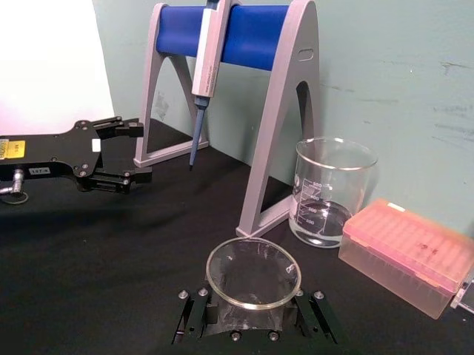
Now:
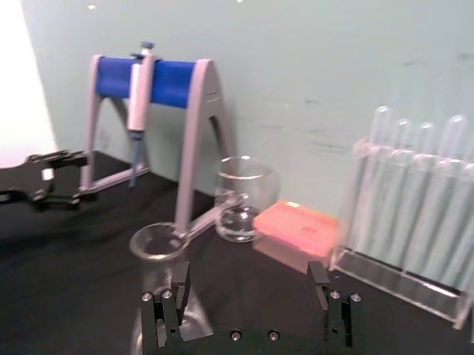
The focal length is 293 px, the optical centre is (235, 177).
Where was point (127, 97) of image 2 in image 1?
[193, 54]
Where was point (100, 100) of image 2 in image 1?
[160, 60]
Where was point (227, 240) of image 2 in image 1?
[301, 241]
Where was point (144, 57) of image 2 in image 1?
[218, 0]
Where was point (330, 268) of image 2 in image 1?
[452, 304]
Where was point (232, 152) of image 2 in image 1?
[318, 132]
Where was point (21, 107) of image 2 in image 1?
[82, 68]
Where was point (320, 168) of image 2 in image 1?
[448, 162]
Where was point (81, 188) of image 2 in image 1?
[133, 161]
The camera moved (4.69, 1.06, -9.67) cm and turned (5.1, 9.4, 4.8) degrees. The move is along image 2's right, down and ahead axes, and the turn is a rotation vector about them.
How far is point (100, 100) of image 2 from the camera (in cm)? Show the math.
Same point in image 1: (160, 60)
Lens distortion: small
With the camera's turn undone = (160, 60) rotated by (-5.1, -9.4, -4.8) degrees = (100, 92)
Parallax in y = 92 − 100 = -8 px, too small to triangulate
Depth ≈ 57.6 cm
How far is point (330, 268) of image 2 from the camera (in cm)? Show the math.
Same point in image 1: (452, 304)
Lens distortion: small
With the camera's turn undone = (452, 304) rotated by (-5.1, -9.4, -4.8) degrees = (401, 305)
Parallax in x = 401 − 330 = 71 px
Pixels from centre = 401 − 235 = 166 px
Depth = (focal length × move right − pixels from centre × move ahead) ÷ parallax = (293 × 4.69 − 166 × (-9.67)) ÷ 71 = (1374.17 − (-1605.22)) ÷ 71 = 2979.39 ÷ 71 = 42.0 cm
